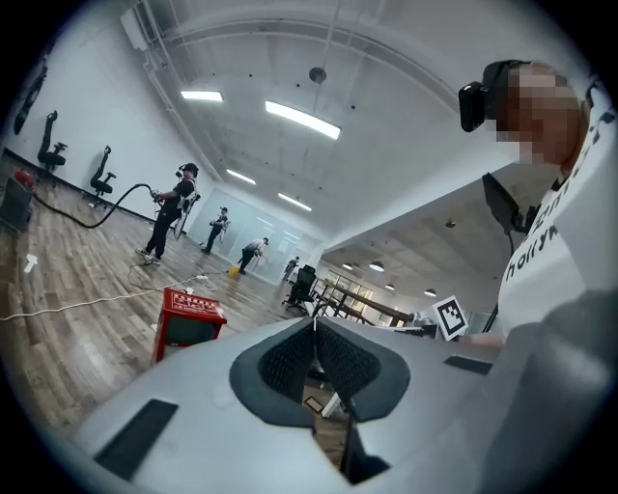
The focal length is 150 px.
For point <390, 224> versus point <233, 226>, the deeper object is point <233, 226>.
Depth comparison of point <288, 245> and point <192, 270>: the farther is point <288, 245>.
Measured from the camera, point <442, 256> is 441 centimetres away.
